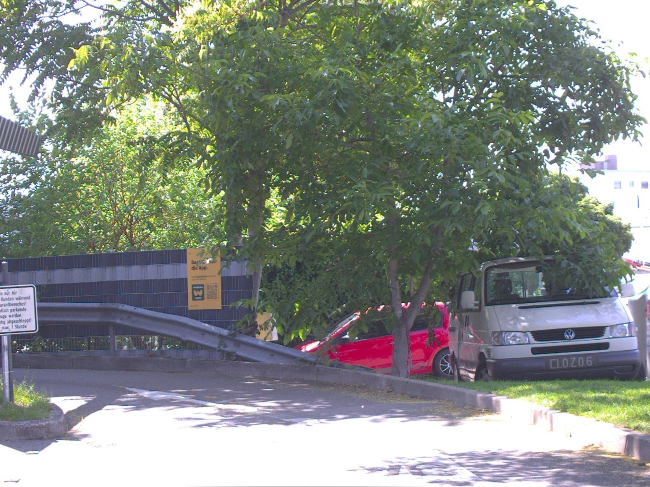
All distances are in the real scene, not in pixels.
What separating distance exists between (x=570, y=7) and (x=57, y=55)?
709 cm

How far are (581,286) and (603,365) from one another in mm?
1136

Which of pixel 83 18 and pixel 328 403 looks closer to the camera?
pixel 328 403

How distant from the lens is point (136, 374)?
18677mm

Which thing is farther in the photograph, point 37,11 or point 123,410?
point 37,11

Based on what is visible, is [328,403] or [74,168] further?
[74,168]

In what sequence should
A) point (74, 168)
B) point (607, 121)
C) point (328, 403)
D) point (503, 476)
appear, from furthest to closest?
point (74, 168), point (607, 121), point (328, 403), point (503, 476)

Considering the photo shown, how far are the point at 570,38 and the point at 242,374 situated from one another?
6.01 m

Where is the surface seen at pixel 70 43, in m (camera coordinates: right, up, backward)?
(-3.77, 2.94, -20.50)

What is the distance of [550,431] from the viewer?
11482mm

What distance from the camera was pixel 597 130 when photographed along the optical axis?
18.5 metres

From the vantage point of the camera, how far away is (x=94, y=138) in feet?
70.2

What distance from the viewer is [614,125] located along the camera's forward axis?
1831 cm

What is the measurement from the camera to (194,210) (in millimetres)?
25217

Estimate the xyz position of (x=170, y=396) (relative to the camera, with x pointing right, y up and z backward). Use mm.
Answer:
(-1755, -1723, -15758)

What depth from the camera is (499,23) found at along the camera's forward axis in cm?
1721

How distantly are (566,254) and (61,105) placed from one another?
11662mm

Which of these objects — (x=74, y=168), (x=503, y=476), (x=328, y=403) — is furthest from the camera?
(x=74, y=168)

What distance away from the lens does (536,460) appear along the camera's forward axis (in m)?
10.1

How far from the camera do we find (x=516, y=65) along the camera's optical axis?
16.6m

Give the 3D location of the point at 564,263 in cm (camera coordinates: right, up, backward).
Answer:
(299, -25, -1746)

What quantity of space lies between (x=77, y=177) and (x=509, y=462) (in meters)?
16.1

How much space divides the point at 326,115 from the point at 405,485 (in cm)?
680
